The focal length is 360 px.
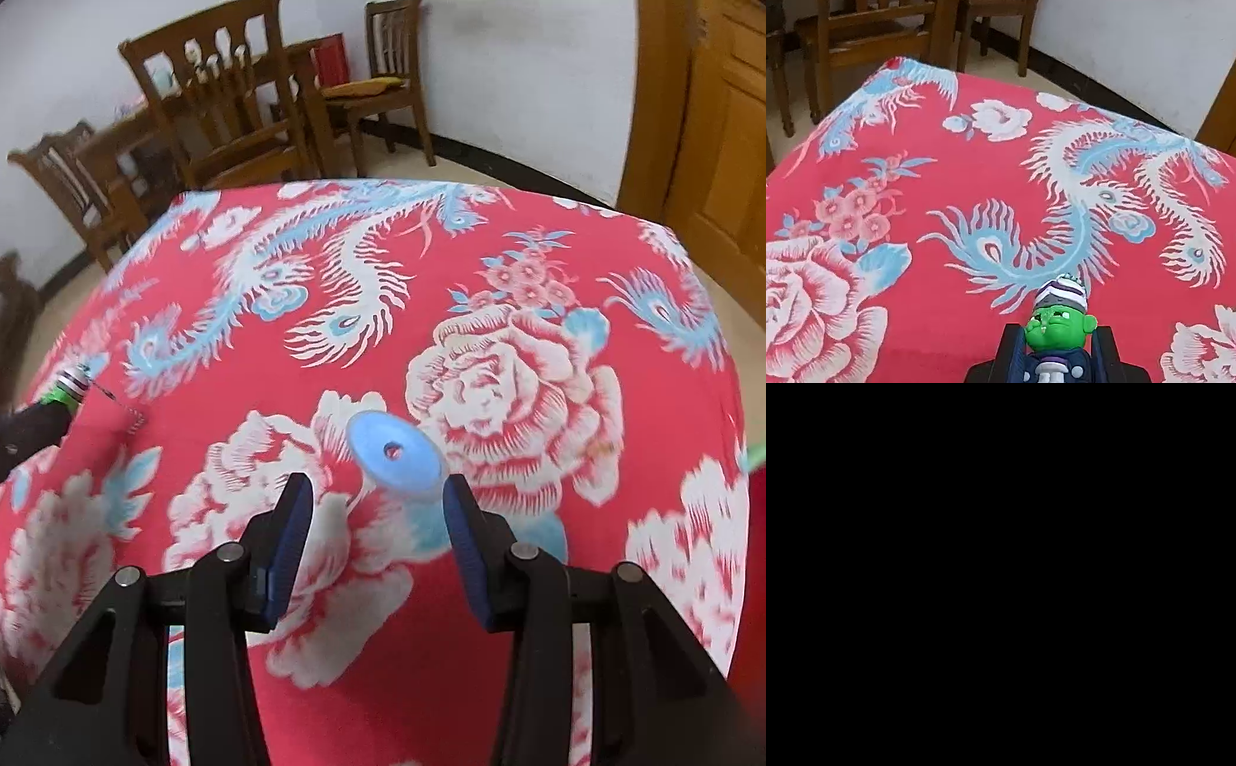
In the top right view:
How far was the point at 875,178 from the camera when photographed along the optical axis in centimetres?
25.0

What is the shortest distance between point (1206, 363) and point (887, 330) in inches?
7.13

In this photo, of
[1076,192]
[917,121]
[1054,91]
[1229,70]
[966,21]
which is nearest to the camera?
[1076,192]

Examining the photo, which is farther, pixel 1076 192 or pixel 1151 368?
pixel 1076 192

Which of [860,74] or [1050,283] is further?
[860,74]

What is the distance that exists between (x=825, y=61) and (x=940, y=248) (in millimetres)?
863

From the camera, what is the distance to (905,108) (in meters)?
0.33

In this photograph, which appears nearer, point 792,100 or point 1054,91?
point 792,100

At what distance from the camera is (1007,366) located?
0.09 meters

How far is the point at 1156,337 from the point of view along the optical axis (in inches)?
7.01

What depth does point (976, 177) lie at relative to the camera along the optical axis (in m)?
0.27

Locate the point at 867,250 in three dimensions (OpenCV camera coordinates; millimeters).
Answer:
(-81, 32, 202)

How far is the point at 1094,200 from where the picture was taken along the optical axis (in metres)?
0.26

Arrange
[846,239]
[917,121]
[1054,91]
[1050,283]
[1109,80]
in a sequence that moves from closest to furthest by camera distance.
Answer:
[1050,283]
[846,239]
[917,121]
[1109,80]
[1054,91]

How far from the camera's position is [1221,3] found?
1.00 m

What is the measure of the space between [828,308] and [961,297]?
0.07 metres

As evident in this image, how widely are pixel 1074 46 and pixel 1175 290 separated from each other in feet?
5.36

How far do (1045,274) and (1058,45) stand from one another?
1.70m

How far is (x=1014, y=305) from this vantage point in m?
0.19

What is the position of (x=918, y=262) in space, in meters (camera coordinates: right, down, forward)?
(-0.048, 0.040, 0.201)

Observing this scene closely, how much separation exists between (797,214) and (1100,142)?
0.27m

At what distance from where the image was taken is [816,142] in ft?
0.90

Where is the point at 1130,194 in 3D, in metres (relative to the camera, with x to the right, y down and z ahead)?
(0.105, 0.001, 0.277)
